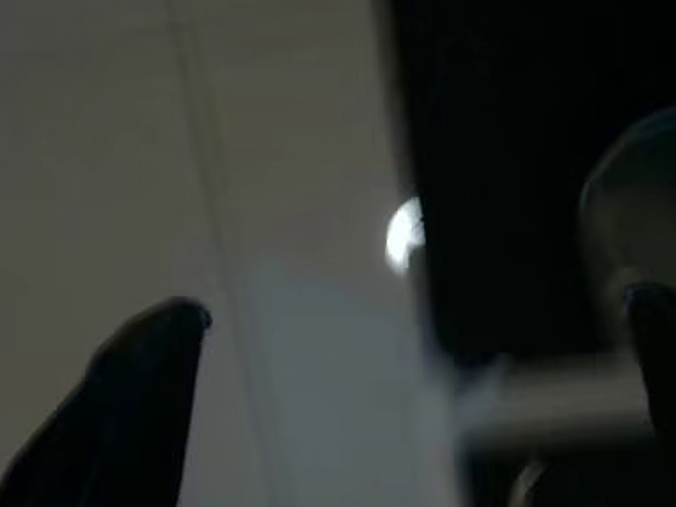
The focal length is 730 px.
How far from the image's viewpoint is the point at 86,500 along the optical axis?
7.1cm

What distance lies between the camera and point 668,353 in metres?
0.097

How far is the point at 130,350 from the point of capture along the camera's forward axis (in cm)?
9.2

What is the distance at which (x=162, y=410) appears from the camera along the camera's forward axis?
0.091 metres

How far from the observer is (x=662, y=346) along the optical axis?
0.322ft

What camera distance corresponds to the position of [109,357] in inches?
3.53
